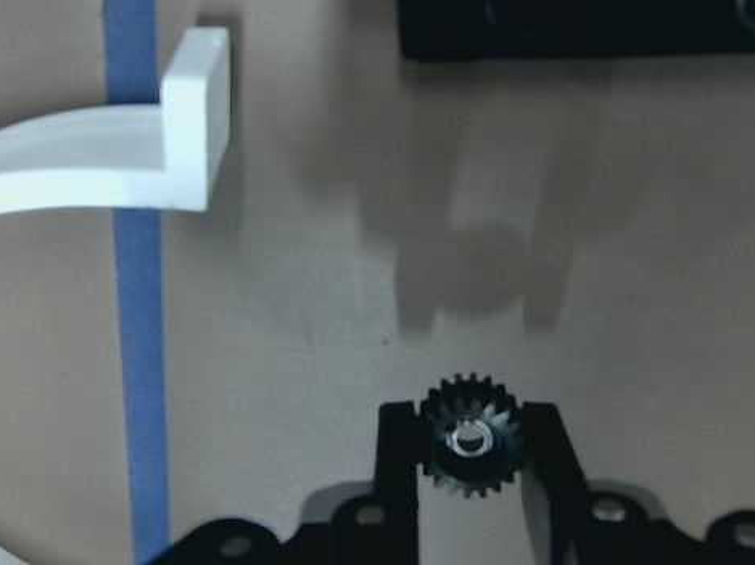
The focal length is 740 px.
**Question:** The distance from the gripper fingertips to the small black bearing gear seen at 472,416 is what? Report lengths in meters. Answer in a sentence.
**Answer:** The gap between the jaw tips and the small black bearing gear seen at 472,416 is about 0.021 meters.

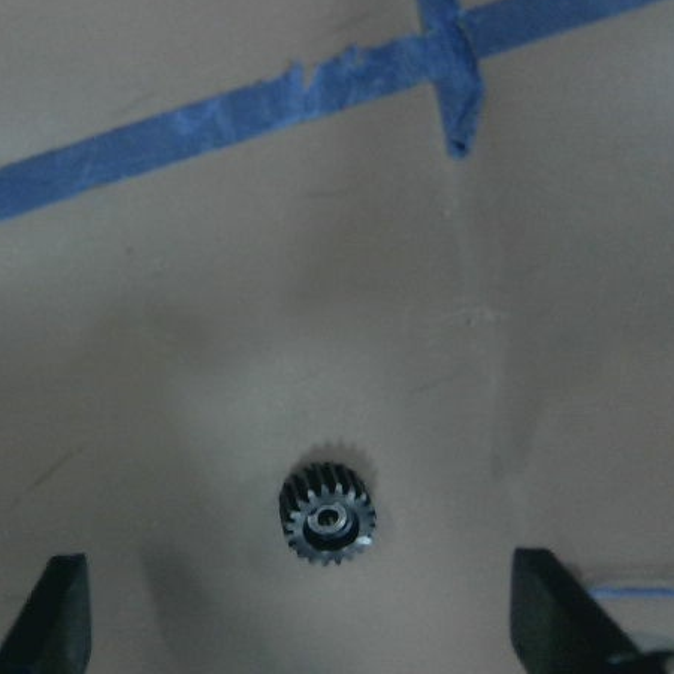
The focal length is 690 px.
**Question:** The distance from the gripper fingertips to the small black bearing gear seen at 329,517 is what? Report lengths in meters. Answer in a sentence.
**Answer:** The gap between the jaw tips and the small black bearing gear seen at 329,517 is about 0.014 meters.

